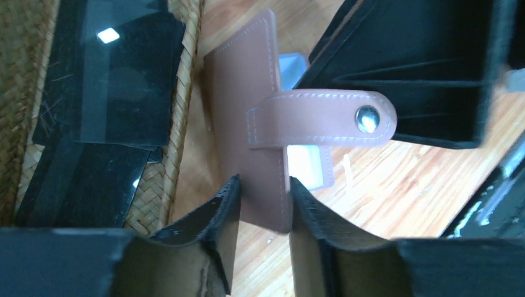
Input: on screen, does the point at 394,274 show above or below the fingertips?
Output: In the frame, the point at 394,274 is below the fingertips.
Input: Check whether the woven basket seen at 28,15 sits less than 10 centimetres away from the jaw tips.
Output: No.
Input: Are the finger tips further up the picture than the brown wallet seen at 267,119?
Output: No.
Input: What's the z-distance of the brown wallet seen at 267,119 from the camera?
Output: The camera's distance to the brown wallet seen at 267,119 comes out to 11.1 centimetres.
